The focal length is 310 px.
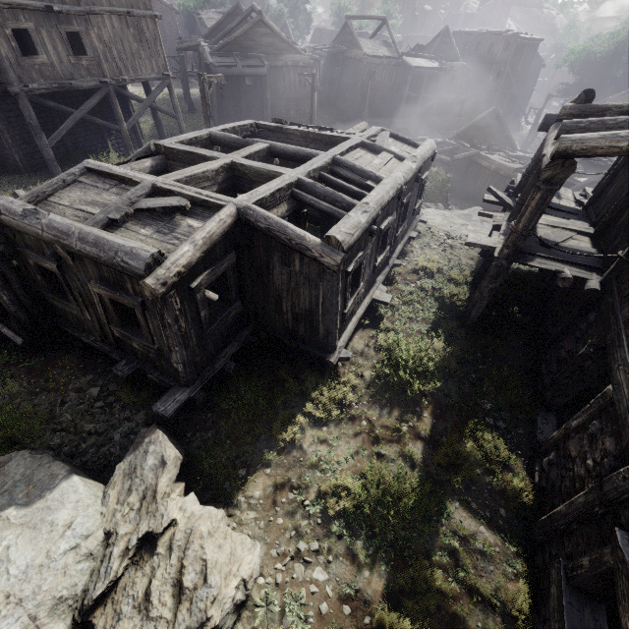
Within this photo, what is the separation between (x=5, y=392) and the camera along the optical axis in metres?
6.93

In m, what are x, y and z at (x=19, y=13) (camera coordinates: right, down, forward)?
(-12.67, -12.92, 13.49)

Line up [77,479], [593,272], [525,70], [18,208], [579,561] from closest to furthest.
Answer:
[579,561] < [77,479] < [18,208] < [593,272] < [525,70]

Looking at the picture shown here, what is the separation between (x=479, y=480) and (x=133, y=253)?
298 inches

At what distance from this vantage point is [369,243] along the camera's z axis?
7.83 metres

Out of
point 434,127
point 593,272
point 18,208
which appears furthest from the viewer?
point 434,127

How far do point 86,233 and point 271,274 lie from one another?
3438mm

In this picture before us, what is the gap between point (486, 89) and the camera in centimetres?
4203

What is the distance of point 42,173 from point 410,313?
20452 millimetres

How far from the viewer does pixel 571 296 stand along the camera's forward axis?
873 cm

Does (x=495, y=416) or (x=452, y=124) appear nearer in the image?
(x=495, y=416)

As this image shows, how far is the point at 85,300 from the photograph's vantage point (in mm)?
6715

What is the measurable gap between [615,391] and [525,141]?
4759cm

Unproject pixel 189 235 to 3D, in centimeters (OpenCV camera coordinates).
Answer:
(-241, -152, 605)

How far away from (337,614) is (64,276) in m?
7.93

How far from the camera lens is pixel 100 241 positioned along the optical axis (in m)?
5.33

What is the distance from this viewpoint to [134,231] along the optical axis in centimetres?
621

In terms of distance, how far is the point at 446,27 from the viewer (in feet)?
131

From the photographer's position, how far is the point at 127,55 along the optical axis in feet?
58.5

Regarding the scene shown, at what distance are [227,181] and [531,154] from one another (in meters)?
34.4

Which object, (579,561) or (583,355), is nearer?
(579,561)

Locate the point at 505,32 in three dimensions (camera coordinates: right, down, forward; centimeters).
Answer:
(2350, -3461, 3866)

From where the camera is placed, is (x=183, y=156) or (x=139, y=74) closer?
(x=183, y=156)
